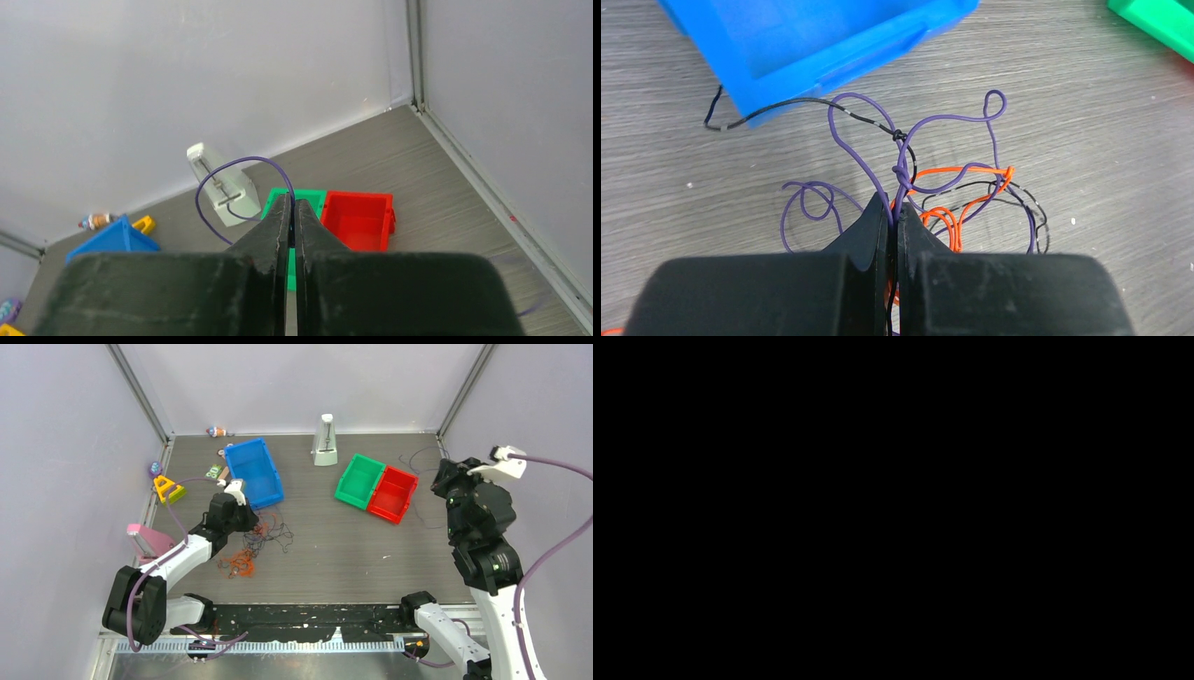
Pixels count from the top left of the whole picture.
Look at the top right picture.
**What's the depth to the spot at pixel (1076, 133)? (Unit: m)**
0.291

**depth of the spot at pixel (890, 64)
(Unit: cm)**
23.1

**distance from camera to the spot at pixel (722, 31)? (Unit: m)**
0.112

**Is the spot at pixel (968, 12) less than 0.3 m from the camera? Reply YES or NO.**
YES

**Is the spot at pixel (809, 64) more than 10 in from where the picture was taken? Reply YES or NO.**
NO

